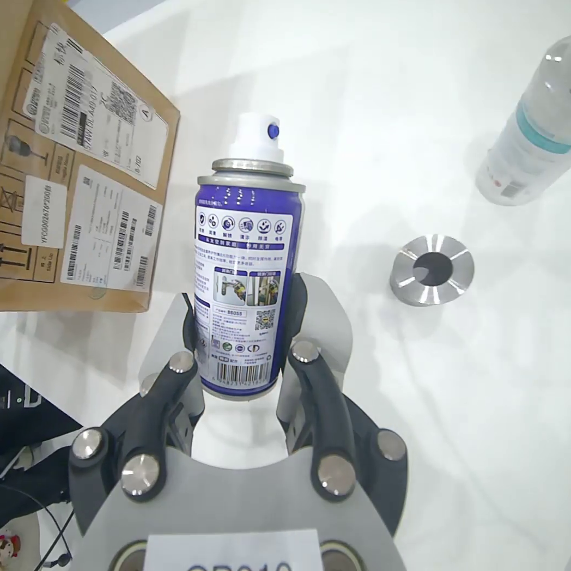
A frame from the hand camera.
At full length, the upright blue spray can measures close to 11 centimetres.
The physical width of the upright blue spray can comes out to 4 centimetres.
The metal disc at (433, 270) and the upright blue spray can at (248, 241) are 11 centimetres apart.
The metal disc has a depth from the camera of 14 centimetres.
